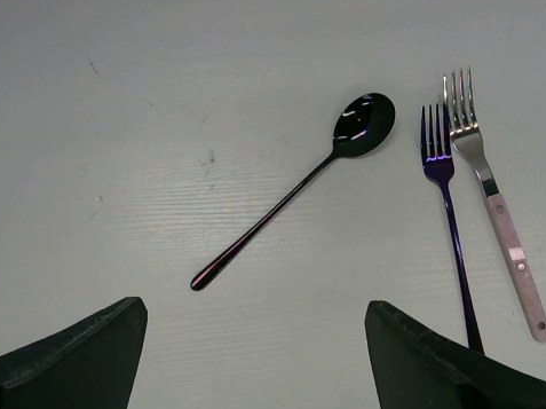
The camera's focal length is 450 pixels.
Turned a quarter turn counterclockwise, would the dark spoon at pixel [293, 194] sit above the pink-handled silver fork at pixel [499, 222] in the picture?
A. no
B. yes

A

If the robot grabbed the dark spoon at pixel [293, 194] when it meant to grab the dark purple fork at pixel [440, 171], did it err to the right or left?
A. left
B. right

A

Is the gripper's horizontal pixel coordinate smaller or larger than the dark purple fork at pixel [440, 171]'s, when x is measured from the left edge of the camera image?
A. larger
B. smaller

B

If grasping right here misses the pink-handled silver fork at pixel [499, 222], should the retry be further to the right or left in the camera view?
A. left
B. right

B

